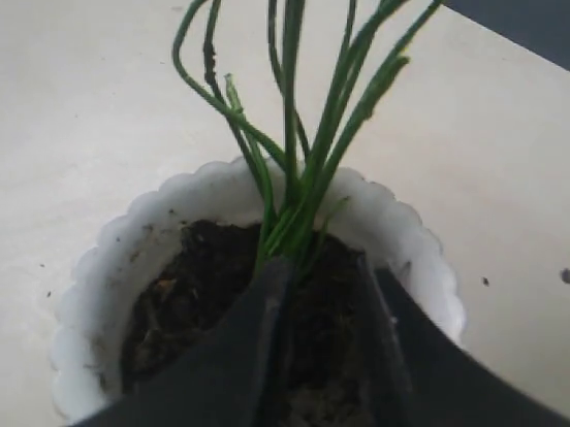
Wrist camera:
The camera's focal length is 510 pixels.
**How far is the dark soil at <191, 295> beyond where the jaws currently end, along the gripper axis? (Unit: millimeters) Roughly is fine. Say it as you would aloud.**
Forty-eight millimetres

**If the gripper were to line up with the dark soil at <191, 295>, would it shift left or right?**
Left

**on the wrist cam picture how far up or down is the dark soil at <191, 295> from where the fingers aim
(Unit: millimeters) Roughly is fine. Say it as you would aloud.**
Down thirty-four millimetres

